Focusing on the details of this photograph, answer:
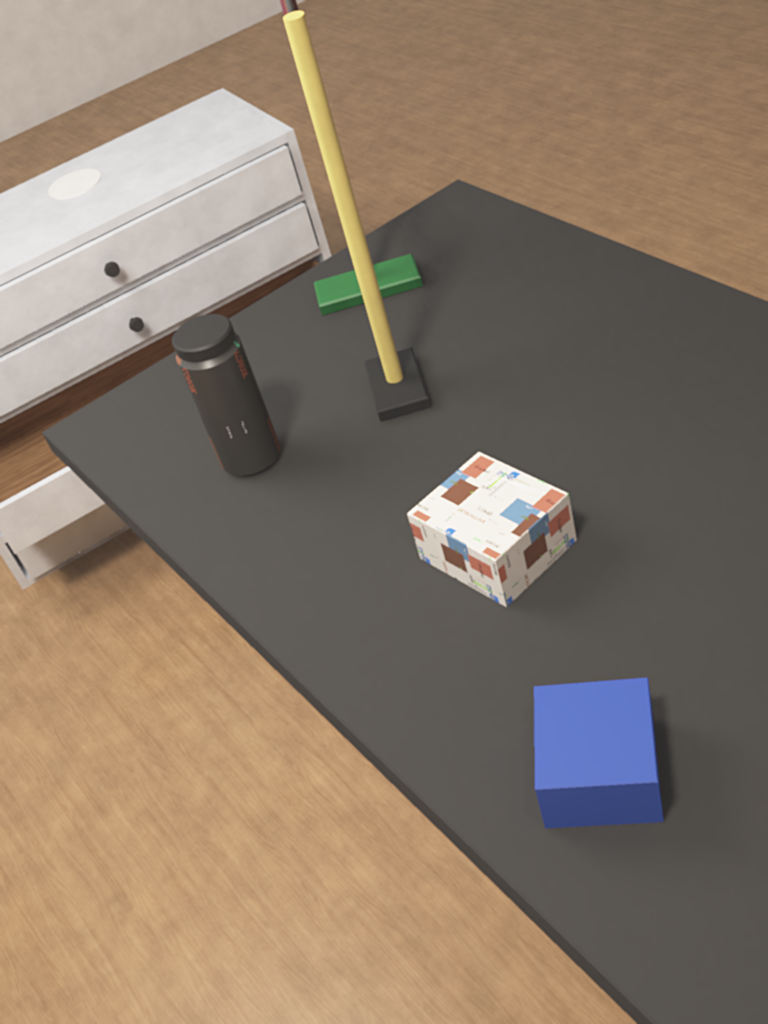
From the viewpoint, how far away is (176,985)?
1697 mm

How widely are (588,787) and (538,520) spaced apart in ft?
0.802

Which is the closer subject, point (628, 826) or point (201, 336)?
point (628, 826)

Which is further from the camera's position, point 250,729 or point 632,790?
point 250,729

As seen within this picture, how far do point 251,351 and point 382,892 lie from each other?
2.734ft

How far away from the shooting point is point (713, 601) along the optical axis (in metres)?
0.928

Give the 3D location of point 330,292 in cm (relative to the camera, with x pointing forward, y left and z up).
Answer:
(134.9, 5.9, 24.4)

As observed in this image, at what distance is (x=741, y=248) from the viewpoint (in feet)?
8.755

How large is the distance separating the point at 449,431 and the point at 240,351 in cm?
21.0

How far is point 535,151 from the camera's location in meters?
3.202

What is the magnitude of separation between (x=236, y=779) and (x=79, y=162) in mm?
1207

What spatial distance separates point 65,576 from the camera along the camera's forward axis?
239.0cm

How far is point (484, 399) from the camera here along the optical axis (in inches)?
46.13

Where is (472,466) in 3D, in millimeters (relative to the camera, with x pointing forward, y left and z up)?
(1020, -74, 38)

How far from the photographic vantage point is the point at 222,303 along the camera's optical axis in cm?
230.6

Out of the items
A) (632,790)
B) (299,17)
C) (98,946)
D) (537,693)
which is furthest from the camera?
(98,946)

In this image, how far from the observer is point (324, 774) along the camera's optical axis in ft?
6.234
